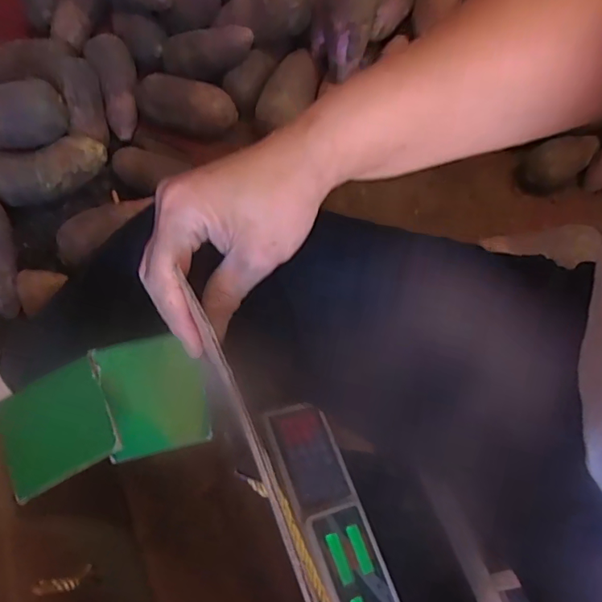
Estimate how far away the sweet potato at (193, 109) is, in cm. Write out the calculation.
Endpoints: (136, 96), (238, 118)
Real size: about 16.0 cm
Size in pixels = sqrt((238 - 136)^2 + (118 - 96)^2) = 104 px
Focal length: about 500 px
Distance = focal length * real size / size in pixels = 500 * 16.0 / 104 = 76.9 cm
